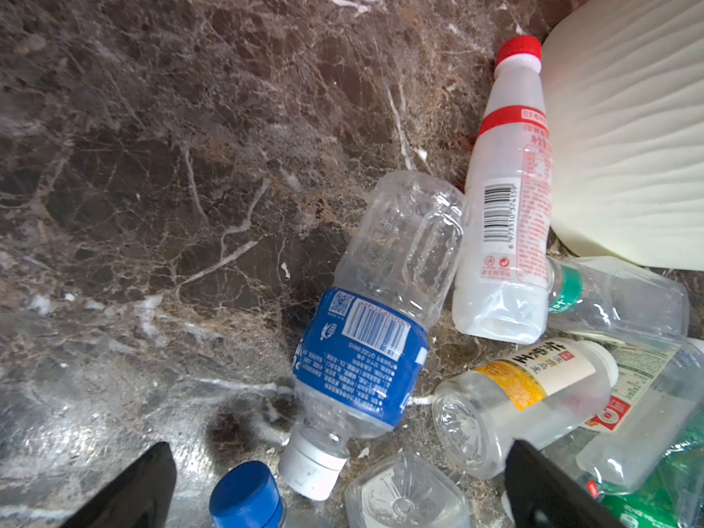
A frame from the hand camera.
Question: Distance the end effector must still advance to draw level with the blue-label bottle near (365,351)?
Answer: 6.0 centimeters.

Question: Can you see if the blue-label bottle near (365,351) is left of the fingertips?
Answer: No.

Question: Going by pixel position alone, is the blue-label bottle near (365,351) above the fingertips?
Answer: Yes.

